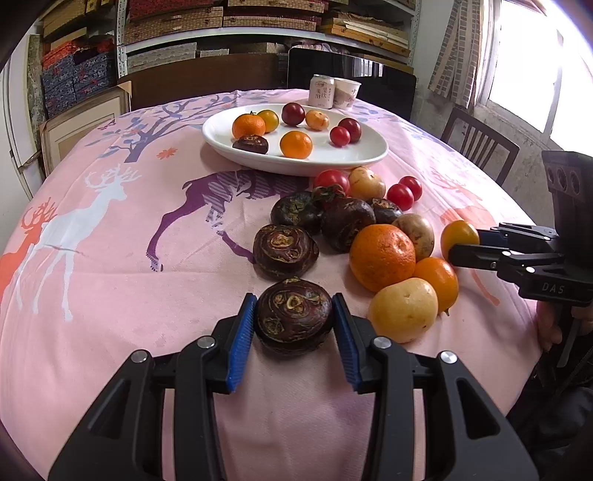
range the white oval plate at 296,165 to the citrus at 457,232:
154 mm
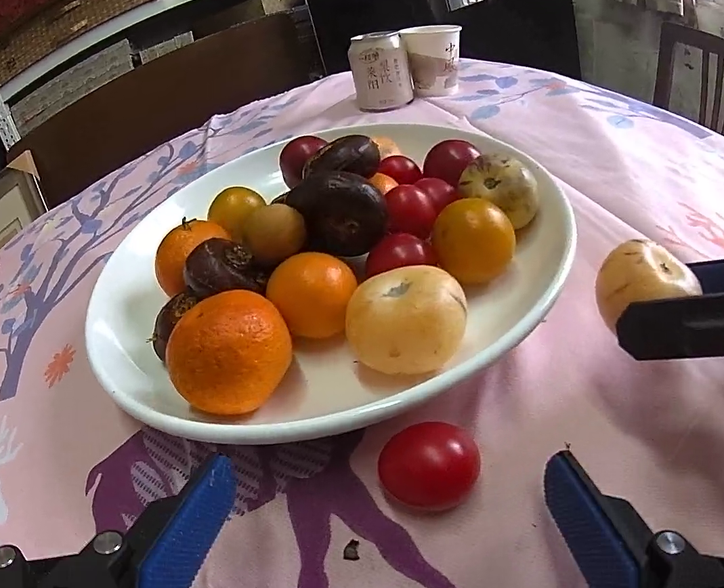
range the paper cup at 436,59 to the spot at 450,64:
20 mm
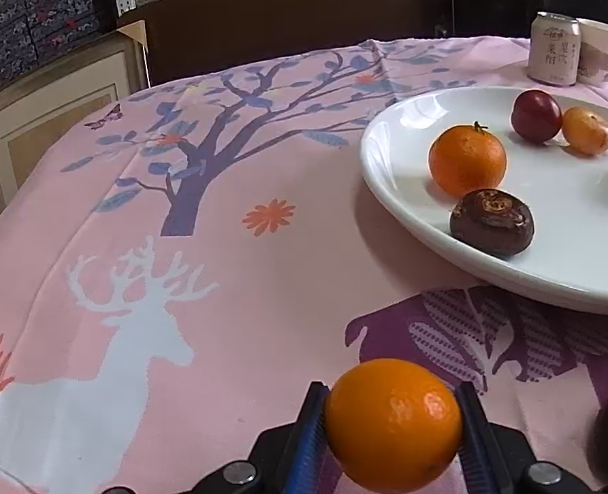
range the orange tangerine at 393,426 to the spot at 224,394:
95 mm
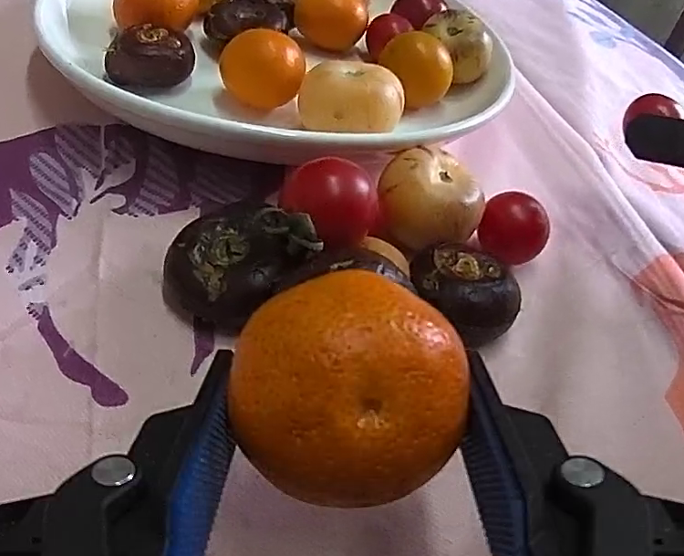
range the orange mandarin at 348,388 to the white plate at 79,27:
257 mm
